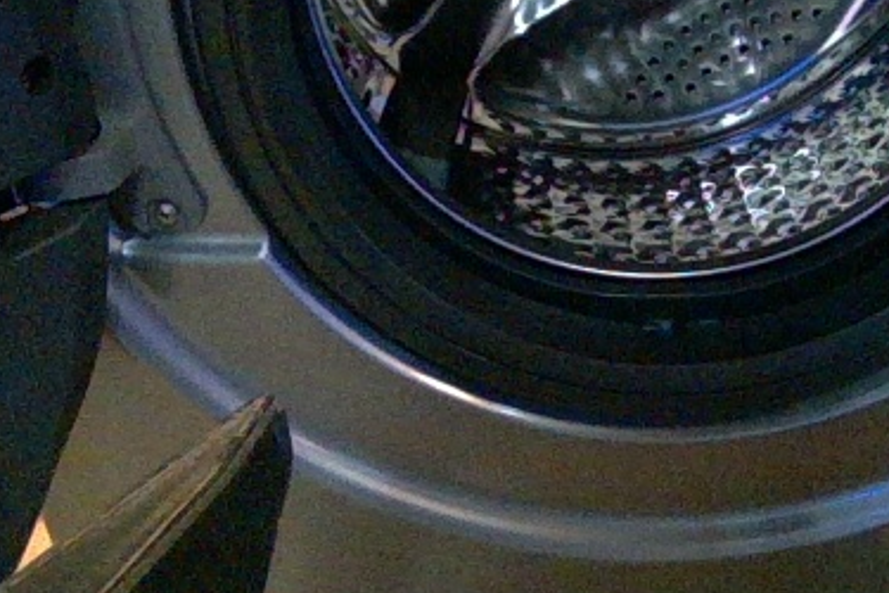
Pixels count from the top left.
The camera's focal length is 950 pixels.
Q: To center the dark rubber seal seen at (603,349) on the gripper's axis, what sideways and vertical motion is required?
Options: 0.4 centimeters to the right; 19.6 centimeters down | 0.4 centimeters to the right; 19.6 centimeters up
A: 0.4 centimeters to the right; 19.6 centimeters down
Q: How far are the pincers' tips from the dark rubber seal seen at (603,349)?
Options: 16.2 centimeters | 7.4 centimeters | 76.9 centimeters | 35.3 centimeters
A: 35.3 centimeters
